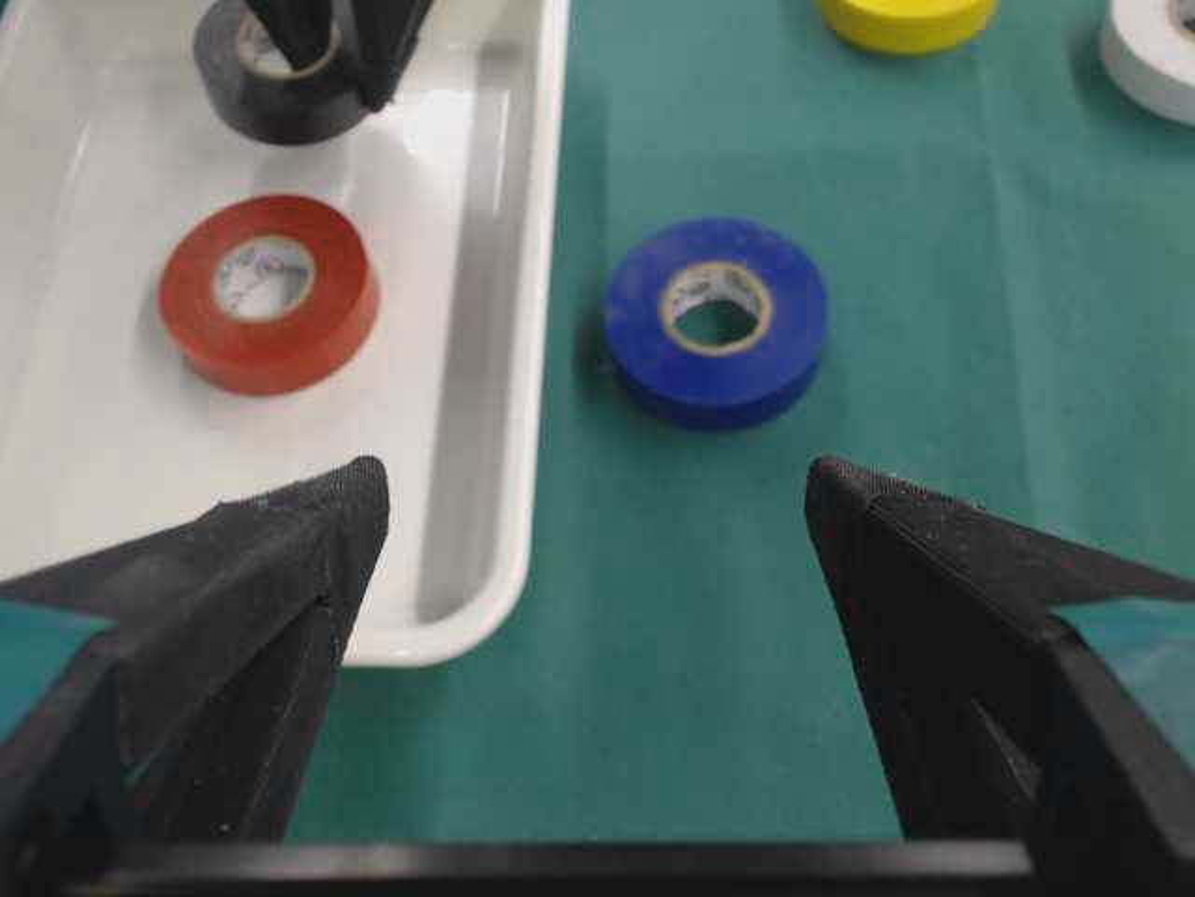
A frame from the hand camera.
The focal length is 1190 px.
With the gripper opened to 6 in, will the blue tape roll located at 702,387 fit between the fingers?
Yes.
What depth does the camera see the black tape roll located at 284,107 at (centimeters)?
That's 42 cm.
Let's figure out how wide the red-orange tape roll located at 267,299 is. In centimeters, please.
Probably around 7 cm.
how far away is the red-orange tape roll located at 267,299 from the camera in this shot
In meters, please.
Maybe 0.43 m.
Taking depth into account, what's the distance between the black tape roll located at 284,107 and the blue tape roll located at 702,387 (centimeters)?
Looks like 18 cm.
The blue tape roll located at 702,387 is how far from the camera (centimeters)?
Its depth is about 39 cm.
